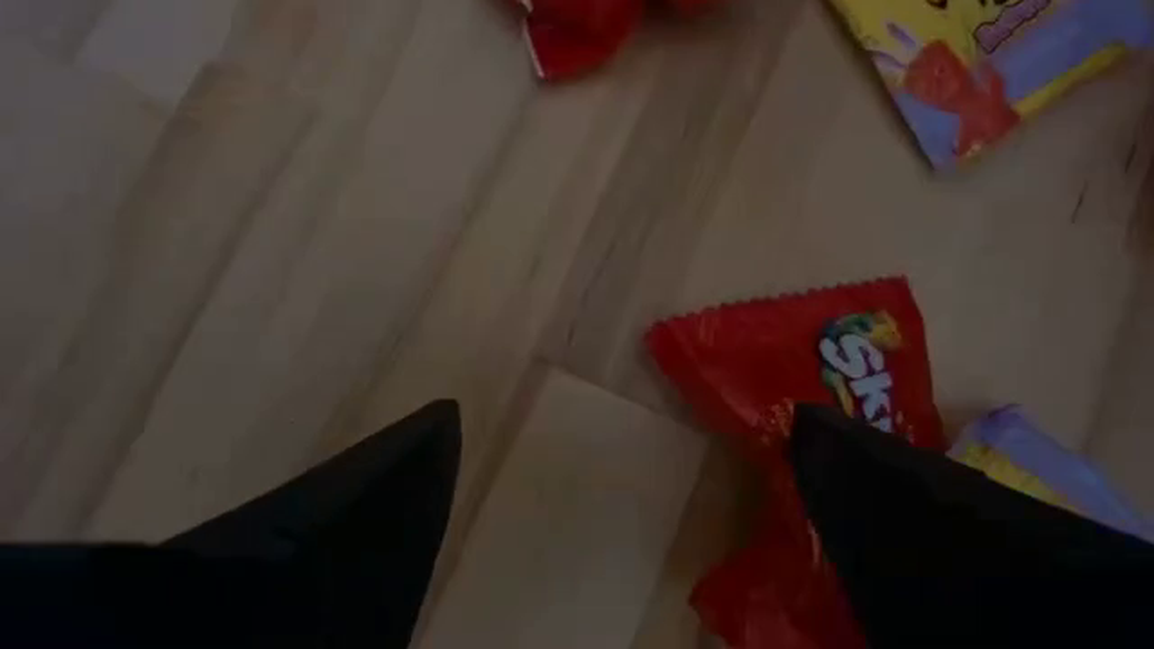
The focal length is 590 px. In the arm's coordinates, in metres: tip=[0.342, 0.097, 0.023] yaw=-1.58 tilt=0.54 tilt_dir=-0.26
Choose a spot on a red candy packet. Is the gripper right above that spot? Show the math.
Red candy packet: pixel (823, 345)
Where the gripper would land: (611, 431)
Error right in the image ~ 0.044 m
Error up in the image ~ 0.018 m
Image right, in the arm's axes = (cos(yaw), sin(yaw)) = (cos(-1.58), sin(-1.58)) = (-0.009, -1.000)
Image up, in the arm's axes = (-sin(yaw), cos(yaw)) = (1.000, -0.009)
Move = error right * image right + error up * image up = 0.044 * (-0.009, -1.000) + 0.018 * (1.000, -0.009) = (0.018, -0.044) m
New position = tip + move = (0.342, 0.097) + (0.018, -0.044) = (0.360, 0.053) m
Distance to move = sqrt(0.018**2 + (-0.044)**2) = 0.048 m
Lined up (within 0.02 m)? 0.048 >= 0.02, so no
